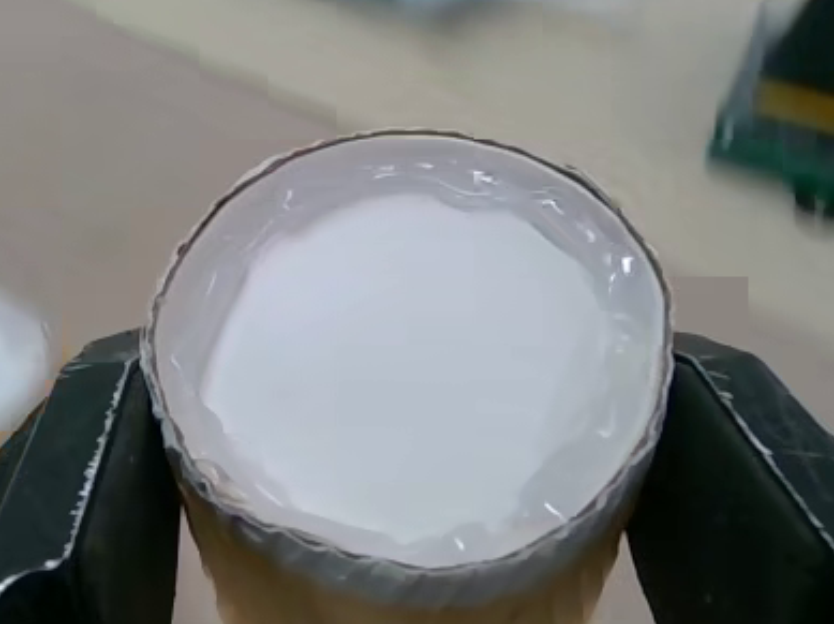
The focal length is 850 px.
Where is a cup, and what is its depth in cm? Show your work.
Pixel: (406, 344)
Endpoints: (144, 332), (628, 505)
Size in the image = sqrt((628 - 144)**2 + (505 - 332)**2) = 514 px
Real size ~ 4.8 cm
Depth = focal length * real size / size in the image = 850 * 4.8 / 514 = 7.9 cm
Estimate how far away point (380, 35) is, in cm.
45.1
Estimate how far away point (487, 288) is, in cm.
8.7
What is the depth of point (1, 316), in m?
0.19
